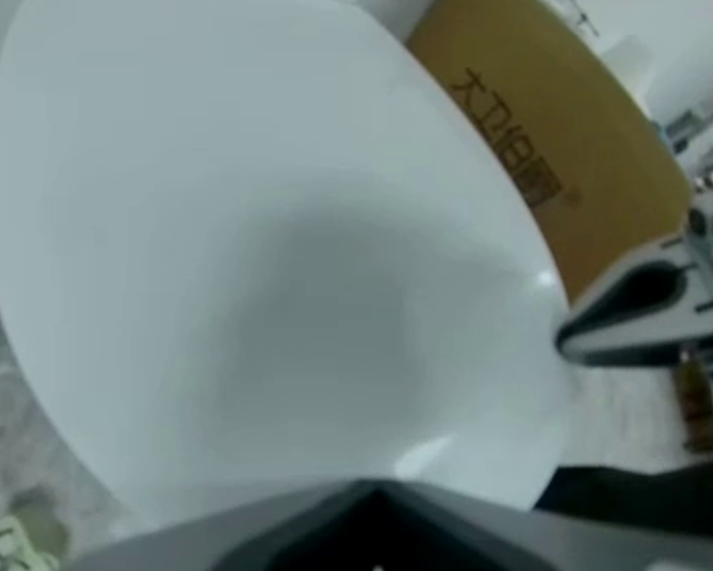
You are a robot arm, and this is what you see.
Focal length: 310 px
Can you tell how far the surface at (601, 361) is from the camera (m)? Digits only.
0.152

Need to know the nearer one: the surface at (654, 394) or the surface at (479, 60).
surface at (479, 60)

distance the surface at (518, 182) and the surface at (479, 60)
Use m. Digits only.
0.278

